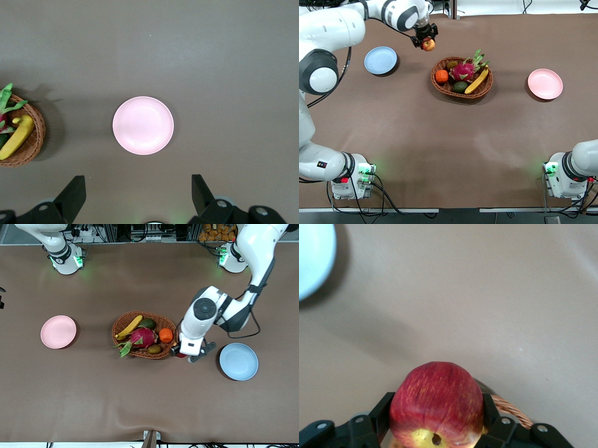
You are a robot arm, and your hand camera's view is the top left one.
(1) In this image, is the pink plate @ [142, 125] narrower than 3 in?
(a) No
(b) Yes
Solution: a
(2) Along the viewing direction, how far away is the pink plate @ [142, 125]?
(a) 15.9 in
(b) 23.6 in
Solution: b
